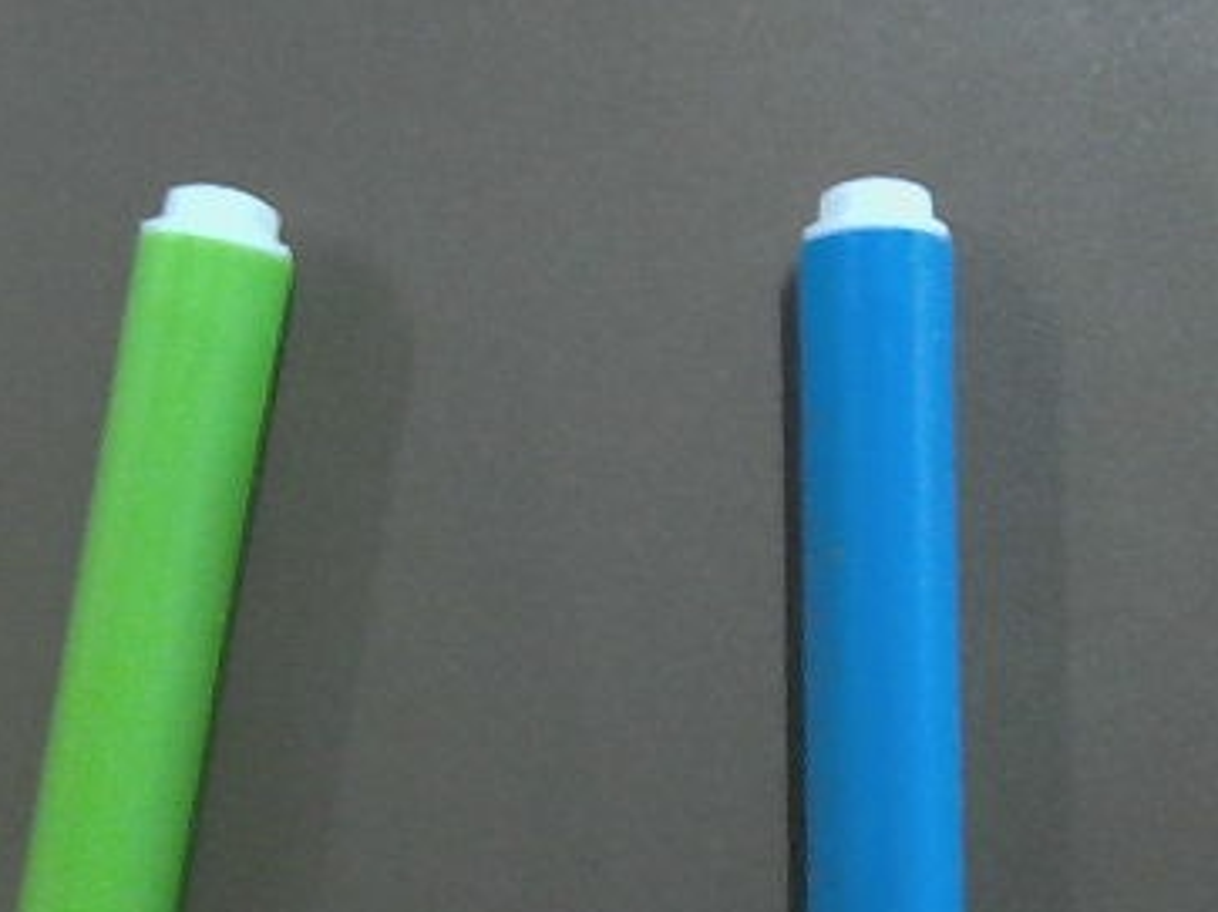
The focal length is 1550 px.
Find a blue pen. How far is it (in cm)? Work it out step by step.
Pixel: (876, 277)
Opposite edges: (806, 693), (957, 690)
Span in pixels = sqrt((957 - 806)**2 + (693 - 690)**2) = 151 px
Real span ~ 1.5 cm
Distance from the camera = focal length * real span / span in pixels = 1550 * 1.5 / 151 = 15.4 cm
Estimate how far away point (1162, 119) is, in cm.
17.0
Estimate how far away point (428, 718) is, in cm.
16.6
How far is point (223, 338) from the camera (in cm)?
15.8
